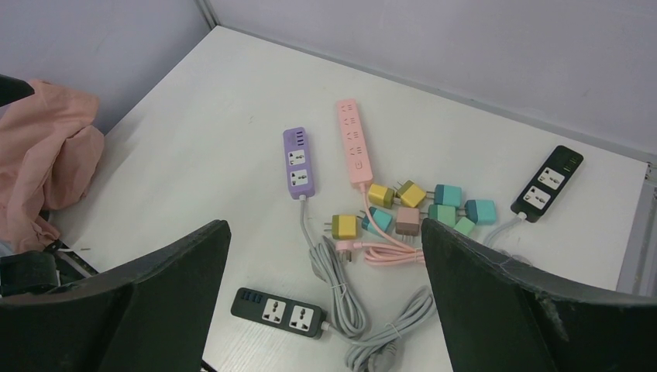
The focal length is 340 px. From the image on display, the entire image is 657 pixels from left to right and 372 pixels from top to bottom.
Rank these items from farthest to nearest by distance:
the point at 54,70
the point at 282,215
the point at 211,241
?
1. the point at 54,70
2. the point at 282,215
3. the point at 211,241

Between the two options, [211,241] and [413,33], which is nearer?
[211,241]

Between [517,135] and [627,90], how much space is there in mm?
177

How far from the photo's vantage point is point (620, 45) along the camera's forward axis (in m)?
0.52

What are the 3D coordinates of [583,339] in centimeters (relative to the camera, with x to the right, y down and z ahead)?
(4.3, 2.6, 5.6)

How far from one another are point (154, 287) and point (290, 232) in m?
0.57

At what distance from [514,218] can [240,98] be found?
0.67 metres

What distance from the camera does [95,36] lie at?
779 mm

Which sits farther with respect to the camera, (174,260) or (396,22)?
(396,22)

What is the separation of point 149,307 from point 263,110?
0.77 m

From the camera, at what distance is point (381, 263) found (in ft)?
1.87

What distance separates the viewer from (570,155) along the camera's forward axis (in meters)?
0.61

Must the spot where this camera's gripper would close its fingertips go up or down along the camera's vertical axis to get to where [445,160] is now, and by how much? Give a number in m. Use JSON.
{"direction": "up", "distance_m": 0.070}

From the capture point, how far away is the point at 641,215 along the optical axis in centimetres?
57.7

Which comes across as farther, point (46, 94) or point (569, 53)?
point (46, 94)

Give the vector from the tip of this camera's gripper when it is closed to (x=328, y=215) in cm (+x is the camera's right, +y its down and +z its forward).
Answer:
(0.6, 3.8, 50.7)

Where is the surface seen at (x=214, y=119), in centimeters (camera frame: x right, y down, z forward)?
(-27.7, -16.6, 82.3)

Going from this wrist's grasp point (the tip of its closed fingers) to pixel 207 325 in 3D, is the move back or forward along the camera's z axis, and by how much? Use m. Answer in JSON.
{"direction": "back", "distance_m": 0.026}

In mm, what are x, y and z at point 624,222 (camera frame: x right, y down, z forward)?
(509, 60, 568)

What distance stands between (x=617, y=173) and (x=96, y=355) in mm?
797

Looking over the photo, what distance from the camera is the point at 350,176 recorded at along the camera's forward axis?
2.097 ft

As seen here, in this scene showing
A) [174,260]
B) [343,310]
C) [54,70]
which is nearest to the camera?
[174,260]

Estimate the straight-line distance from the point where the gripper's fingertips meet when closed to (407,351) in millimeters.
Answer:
463

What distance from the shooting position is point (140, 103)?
2.928 feet

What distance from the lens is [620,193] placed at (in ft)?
1.94

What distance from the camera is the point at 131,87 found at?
904mm

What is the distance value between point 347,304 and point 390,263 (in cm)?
10.0
